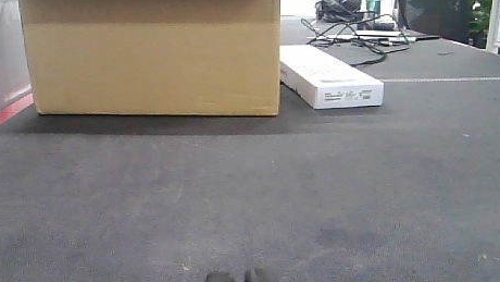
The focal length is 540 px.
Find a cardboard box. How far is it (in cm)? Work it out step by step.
Pixel: (120, 44)
Opposite edges: (26, 45), (278, 45)
Span in pixels = 278 - 26 = 252 px
Real span ≈ 44.3 cm
Distance from the camera = focal length × real span / span in pixels = 540 × 44.3 / 252 = 94.9 cm
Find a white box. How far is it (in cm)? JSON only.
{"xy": [325, 82], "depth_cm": 107.0}
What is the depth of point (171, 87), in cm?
97.6
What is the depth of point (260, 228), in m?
0.563
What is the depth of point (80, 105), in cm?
99.4
